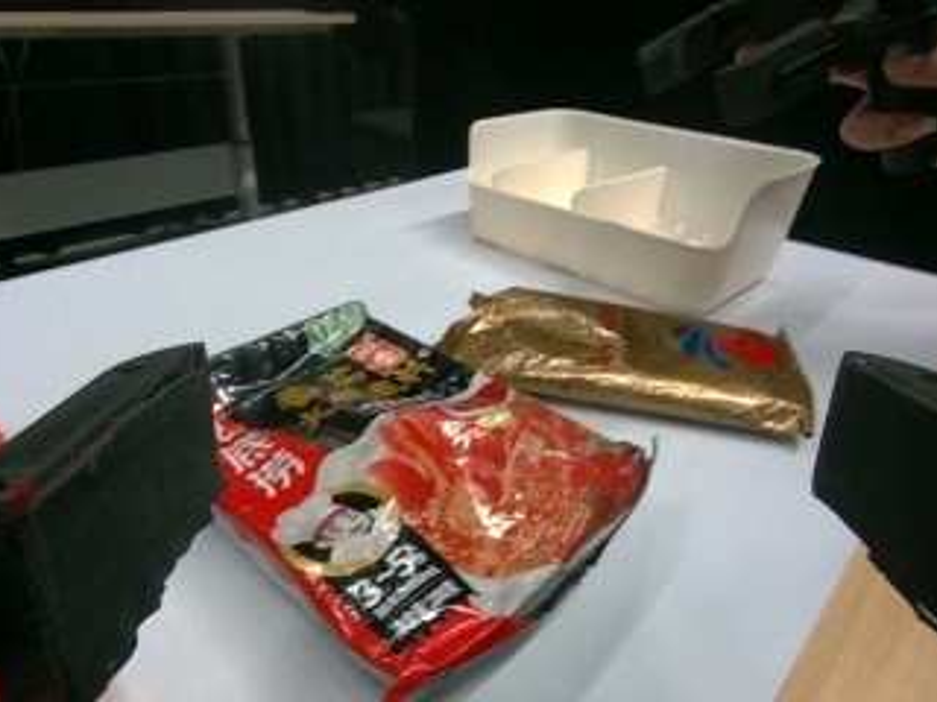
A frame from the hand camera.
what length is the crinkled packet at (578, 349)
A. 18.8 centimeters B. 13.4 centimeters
A. 18.8 centimeters
